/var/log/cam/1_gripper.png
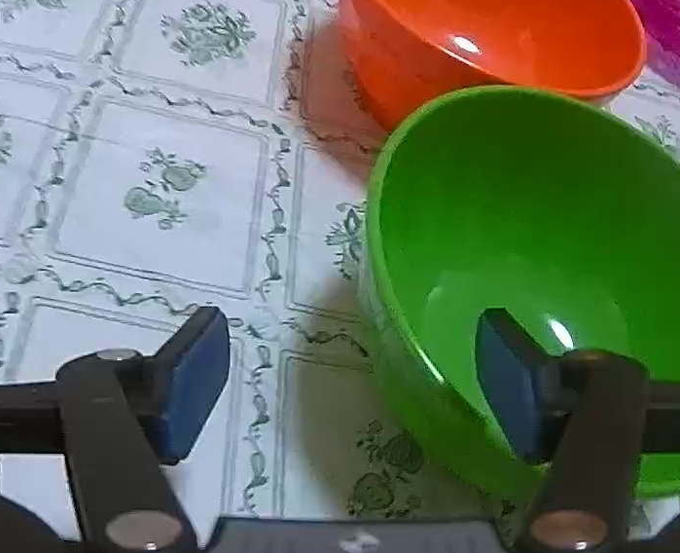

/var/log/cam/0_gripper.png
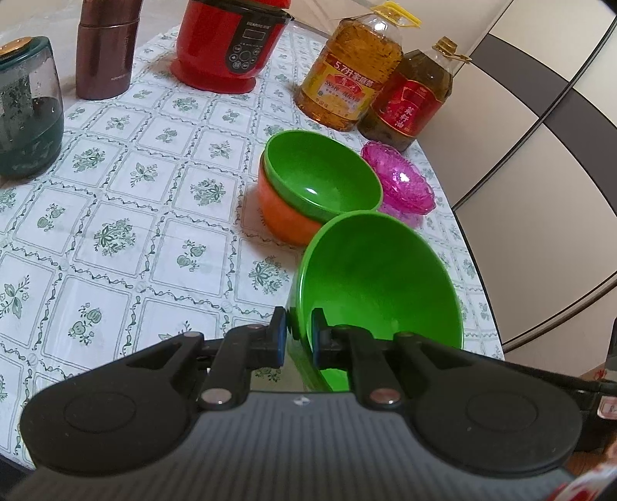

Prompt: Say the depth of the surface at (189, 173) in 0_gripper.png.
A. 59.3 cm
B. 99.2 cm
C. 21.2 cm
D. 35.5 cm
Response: D. 35.5 cm

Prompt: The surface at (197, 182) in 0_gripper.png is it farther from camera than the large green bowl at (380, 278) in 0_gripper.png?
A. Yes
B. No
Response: A. Yes

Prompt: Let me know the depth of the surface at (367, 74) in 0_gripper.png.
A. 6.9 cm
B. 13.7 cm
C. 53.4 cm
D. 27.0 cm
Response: C. 53.4 cm

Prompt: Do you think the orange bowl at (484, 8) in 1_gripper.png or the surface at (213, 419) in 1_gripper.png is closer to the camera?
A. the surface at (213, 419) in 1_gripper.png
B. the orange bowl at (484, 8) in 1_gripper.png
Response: A. the surface at (213, 419) in 1_gripper.png

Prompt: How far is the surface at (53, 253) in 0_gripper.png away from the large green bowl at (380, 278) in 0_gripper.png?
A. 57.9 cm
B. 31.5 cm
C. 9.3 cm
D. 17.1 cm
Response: B. 31.5 cm

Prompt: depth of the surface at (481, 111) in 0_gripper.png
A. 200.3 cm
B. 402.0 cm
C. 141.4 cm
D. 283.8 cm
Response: C. 141.4 cm

